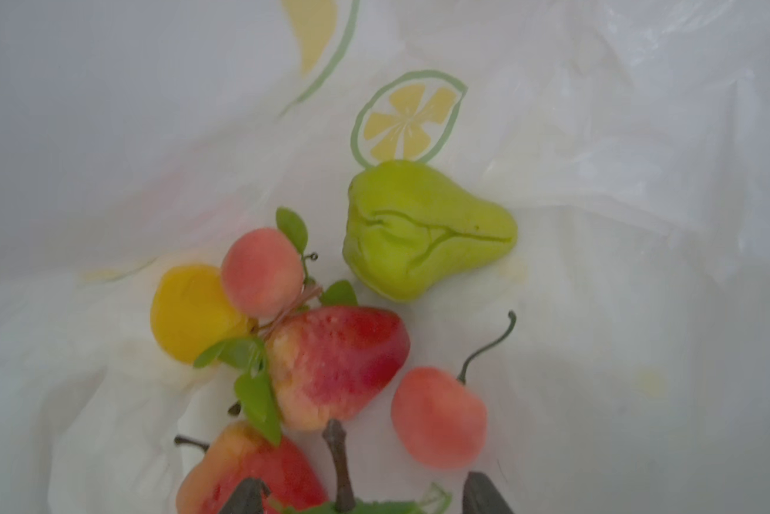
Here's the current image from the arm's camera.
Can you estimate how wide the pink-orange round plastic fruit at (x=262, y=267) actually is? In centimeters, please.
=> 3.5
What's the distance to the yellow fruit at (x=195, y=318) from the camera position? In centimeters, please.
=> 18.6
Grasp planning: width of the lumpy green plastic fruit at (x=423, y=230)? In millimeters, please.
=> 69
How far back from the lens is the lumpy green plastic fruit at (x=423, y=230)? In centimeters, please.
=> 17.5
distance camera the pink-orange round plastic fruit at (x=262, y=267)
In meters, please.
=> 0.164
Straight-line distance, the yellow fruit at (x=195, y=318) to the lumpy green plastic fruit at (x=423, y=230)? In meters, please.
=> 0.112
